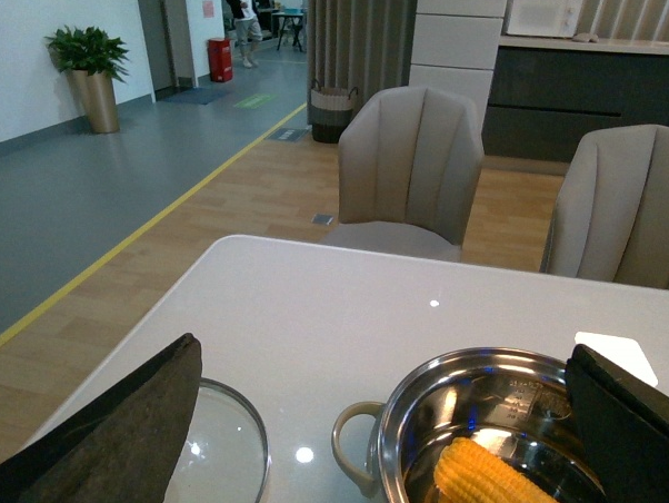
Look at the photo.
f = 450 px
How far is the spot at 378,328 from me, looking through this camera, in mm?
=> 657 millimetres.
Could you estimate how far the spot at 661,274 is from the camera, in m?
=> 1.14 metres.
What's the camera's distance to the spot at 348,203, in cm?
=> 157 centimetres.
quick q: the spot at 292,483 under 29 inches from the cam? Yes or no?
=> Yes.
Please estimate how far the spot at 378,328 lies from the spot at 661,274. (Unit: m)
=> 0.93 metres.
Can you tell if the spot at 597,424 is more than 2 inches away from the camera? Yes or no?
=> Yes.
